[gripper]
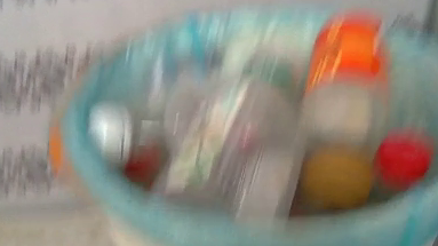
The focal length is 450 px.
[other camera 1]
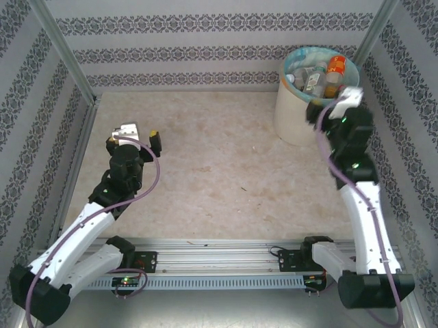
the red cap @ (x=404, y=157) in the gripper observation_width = 0.029 m
